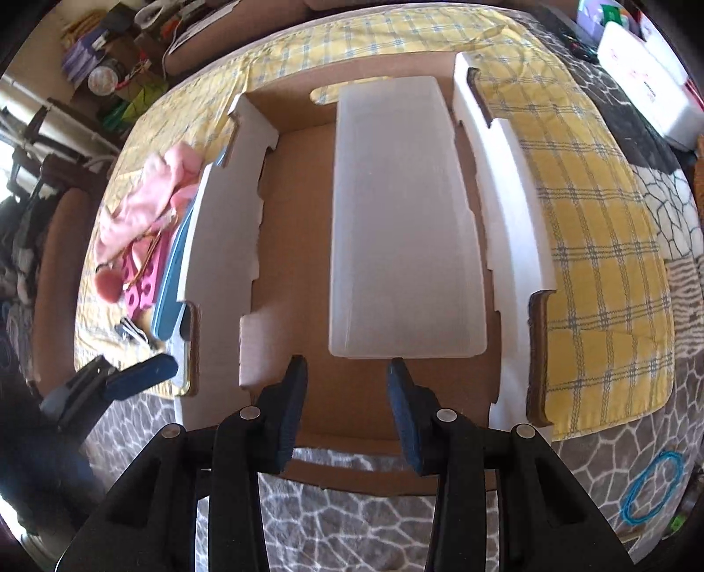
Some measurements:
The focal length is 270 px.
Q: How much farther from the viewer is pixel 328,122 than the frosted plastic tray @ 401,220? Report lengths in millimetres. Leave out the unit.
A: 75
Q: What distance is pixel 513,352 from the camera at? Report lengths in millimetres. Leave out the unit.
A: 105
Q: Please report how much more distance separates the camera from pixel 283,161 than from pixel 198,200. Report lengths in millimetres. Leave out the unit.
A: 63
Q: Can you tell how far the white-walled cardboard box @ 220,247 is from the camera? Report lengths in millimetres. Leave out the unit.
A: 151
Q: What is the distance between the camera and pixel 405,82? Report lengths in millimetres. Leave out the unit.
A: 141
